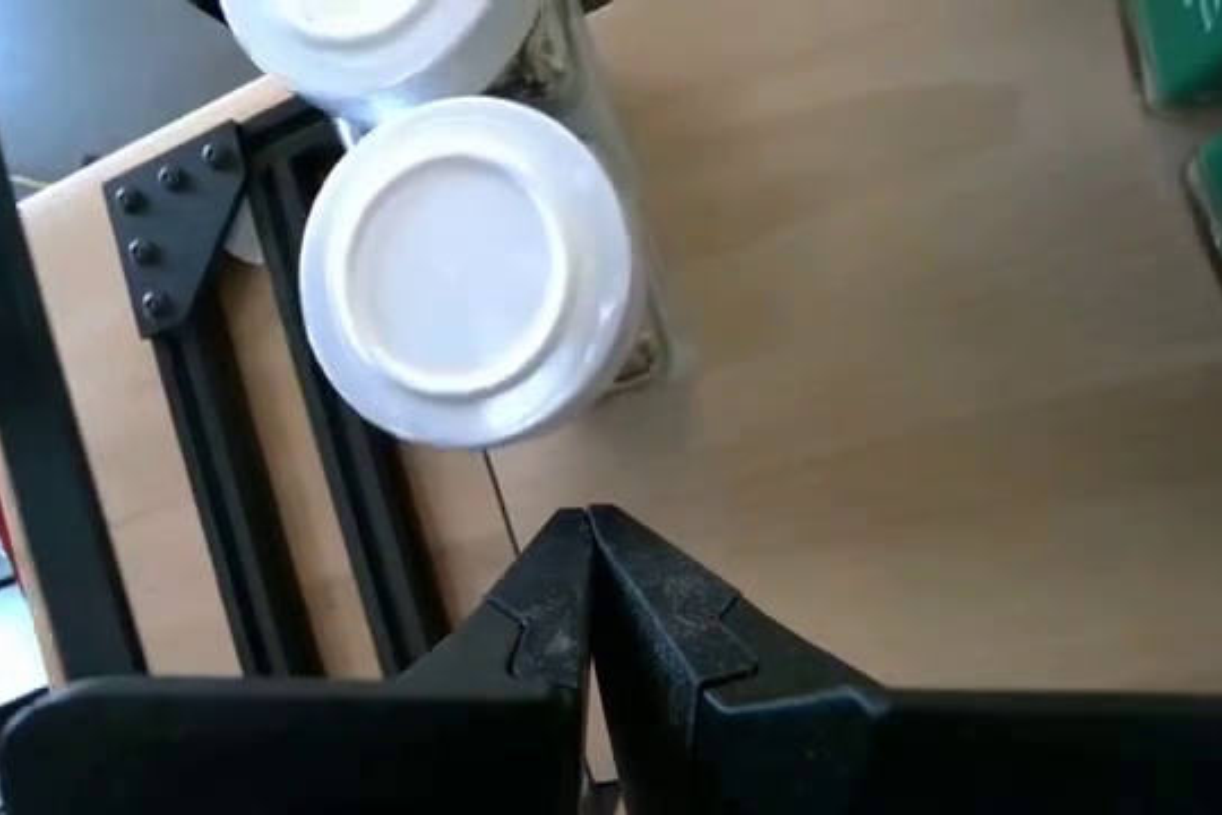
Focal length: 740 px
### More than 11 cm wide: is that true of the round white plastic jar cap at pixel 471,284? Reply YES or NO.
NO

